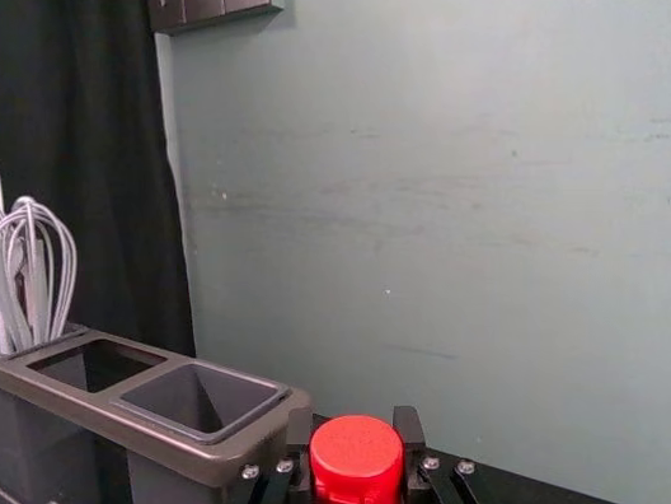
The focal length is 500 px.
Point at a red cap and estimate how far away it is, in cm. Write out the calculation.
Position in the image: (356, 462)
Endpoints: (310, 472), (403, 472)
Apparent size = 403 − 310 = 93 px
Actual size ≈ 2.6 cm
Depth = focal length × actual size ÷ apparent size = 500 × 2.6 ÷ 93 = 14.0 cm
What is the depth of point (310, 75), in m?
0.77
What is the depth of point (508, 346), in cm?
69.1
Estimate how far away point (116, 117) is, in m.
0.88
